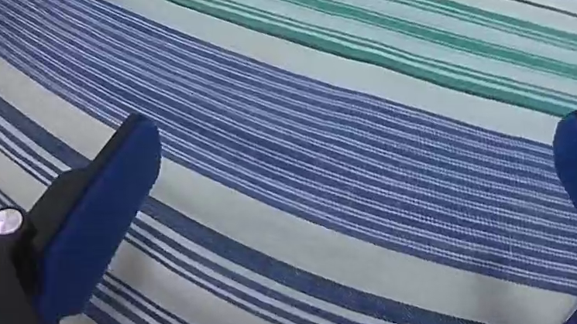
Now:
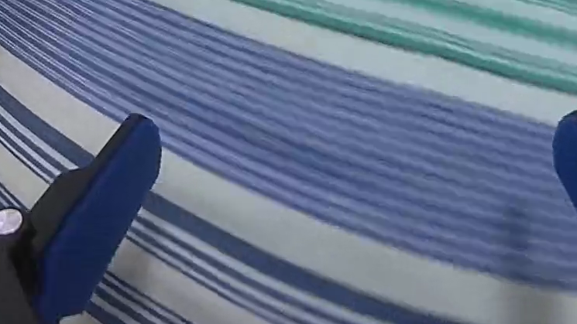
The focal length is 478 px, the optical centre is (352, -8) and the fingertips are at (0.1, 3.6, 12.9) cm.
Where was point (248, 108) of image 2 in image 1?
[225, 112]
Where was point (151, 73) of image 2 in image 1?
[130, 76]
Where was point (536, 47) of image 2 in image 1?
[482, 63]
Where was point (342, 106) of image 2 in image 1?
[312, 112]
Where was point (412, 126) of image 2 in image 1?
[375, 131]
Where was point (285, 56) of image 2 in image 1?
[254, 65]
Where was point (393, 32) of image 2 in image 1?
[350, 46]
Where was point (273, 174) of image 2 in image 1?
[257, 176]
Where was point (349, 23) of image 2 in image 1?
[310, 37]
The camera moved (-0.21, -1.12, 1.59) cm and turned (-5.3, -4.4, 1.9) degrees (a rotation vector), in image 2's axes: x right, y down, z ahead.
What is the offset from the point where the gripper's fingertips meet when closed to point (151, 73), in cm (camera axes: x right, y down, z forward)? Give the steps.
Same point in image 1: (130, 76)
Lens distortion: large, but it has little effect on this depth
Corrected for the turn = (130, 76) rotated by (5.3, 4.4, -1.9) degrees = (178, 35)
Shift in y = 35 - 73 = -38 px
Pixels from centre = 35 - (-8) = 43 px
Depth = (focal length · move down - pixels from centre · move ahead) / shift = (478 · (-1.12) - 43 · 1.59) / (-38) = (-535.36 - 68.37) / (-38) = -603.73 / (-38) = 15.9 cm
Right of the camera ≈ -7.2 cm
Down from the camera ≈ 2.9 cm
Offset = (right, down, depth) - fingertips = (-7.2, 2.9, 15.9) - (0.1, 3.6, 12.9) = (-7.3, -0.7, 3.0) cm
If I closed now, would that point be between the fingertips? no
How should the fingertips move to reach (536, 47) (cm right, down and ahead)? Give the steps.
Same point in image 1: (482, 63)
Lens distortion: small
Corrected for the turn = (482, 63) rotated by (5.3, 4.4, -1.9) degrees = (523, 14)
Shift in y = 14 - 47 = -33 px
Pixels from centre = 14 - (-8) = 22 px
Depth = (focal length · move down - pixels from centre · move ahead) / shift = (478 · (-1.12) - 22 · 1.59) / (-33) = (-535.36 - 34.98) / (-33) = -570.34 / (-33) = 17.3 cm
Right of the camera ≈ 7.1 cm
Down from the camera ≈ 2.1 cm
Offset = (right, down, depth) - fingertips = (7.1, 2.1, 17.3) - (0.1, 3.6, 12.9) = (7.0, -1.5, 4.4) cm
If I closed now, would that point be between the fingertips? no
